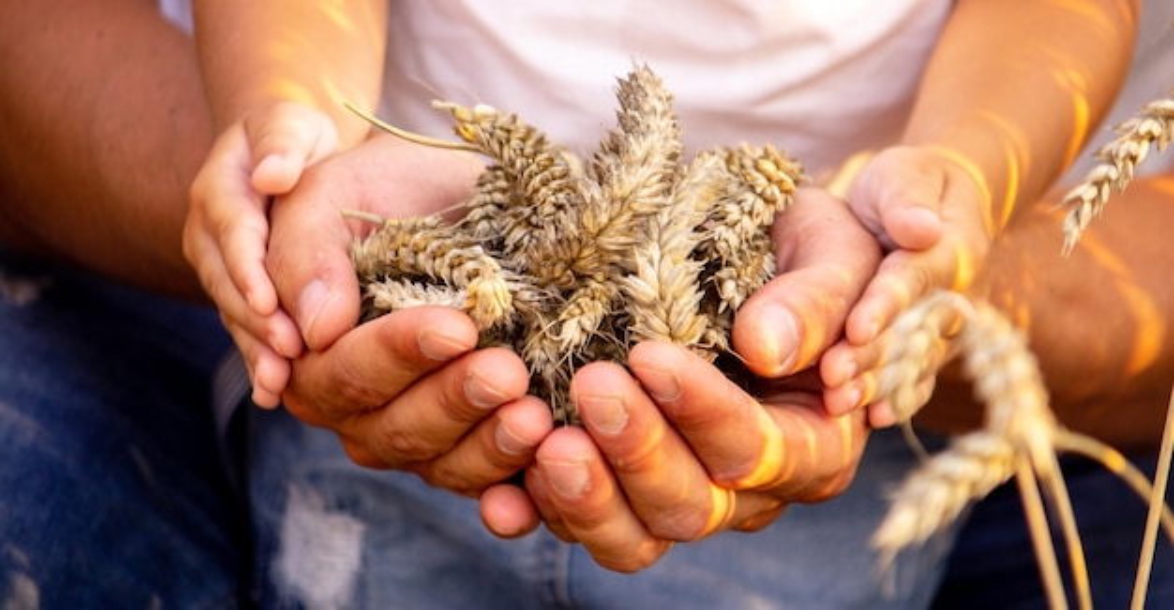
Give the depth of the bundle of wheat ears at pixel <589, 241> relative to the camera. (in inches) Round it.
27 inches.
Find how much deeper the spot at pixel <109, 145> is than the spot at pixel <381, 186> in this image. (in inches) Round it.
6 inches.
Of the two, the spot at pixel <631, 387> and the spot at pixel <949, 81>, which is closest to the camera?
The spot at pixel <631, 387>.
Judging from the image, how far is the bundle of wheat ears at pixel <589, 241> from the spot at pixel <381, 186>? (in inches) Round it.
6 inches.
